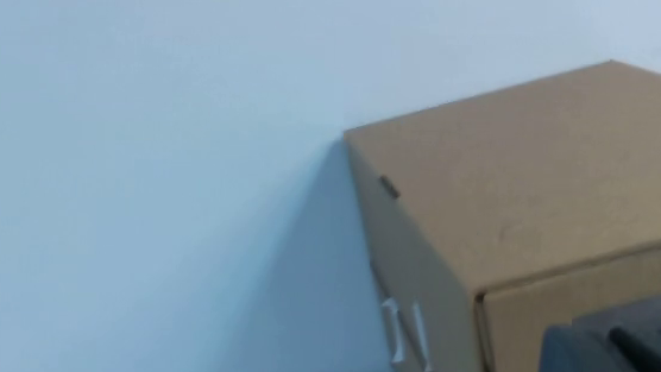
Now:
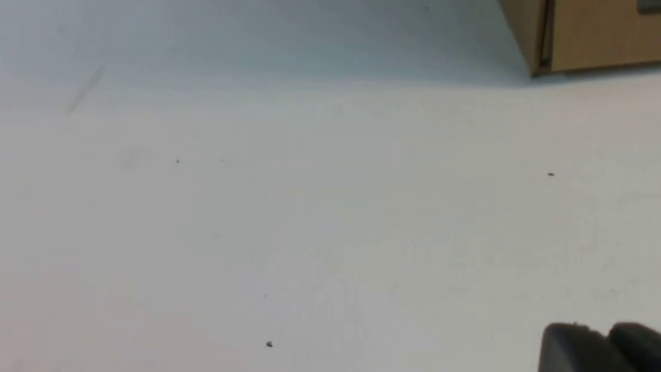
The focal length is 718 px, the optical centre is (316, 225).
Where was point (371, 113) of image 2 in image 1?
out of view
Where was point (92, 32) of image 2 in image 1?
out of view
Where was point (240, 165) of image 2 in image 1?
out of view
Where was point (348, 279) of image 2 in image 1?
out of view
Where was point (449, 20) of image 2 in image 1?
out of view
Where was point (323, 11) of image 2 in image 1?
out of view
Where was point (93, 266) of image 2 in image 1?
out of view
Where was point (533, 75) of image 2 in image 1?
out of view
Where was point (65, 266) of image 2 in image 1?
out of view
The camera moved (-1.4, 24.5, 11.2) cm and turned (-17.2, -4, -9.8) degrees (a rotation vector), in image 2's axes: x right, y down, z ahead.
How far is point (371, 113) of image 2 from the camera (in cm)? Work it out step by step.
In image 1: out of view, so can't triangulate
Estimated depth: about 42.1 cm
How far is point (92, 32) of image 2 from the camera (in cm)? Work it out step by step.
In image 1: out of view, so can't triangulate
Estimated depth: about 54.5 cm
